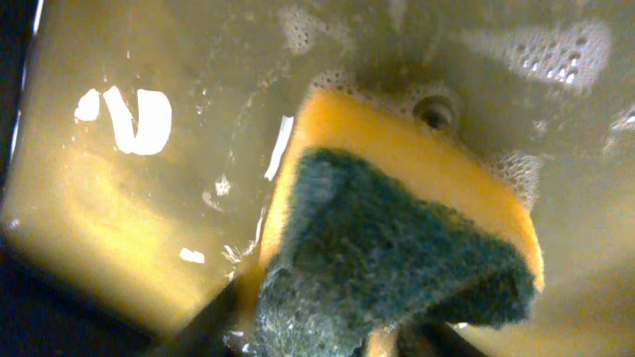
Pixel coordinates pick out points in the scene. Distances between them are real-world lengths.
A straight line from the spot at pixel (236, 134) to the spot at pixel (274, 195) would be 1.8 cm long.
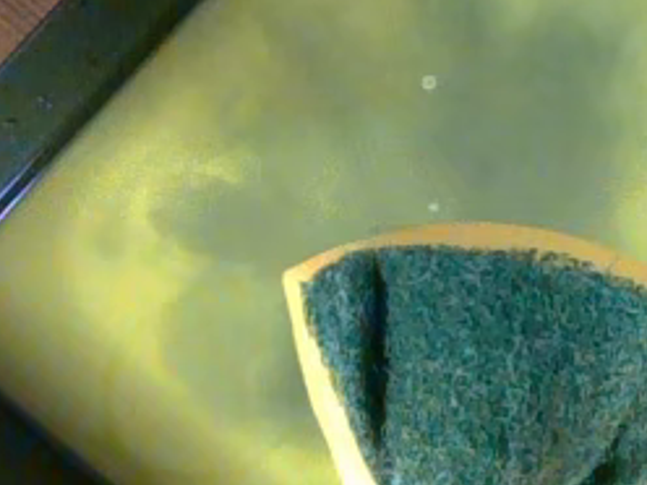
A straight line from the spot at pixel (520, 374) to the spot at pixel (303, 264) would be 13.7 cm long.
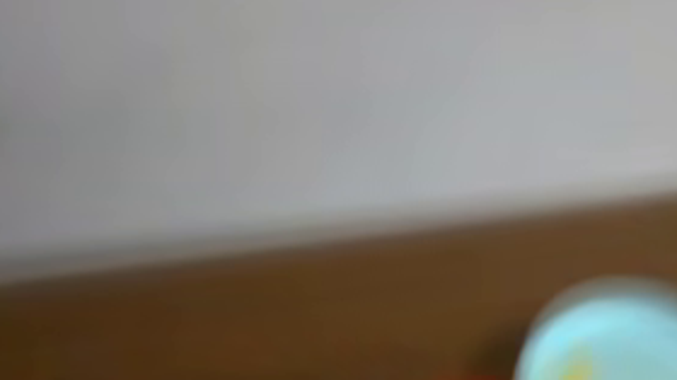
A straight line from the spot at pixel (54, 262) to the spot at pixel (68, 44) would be 20.0 cm long.
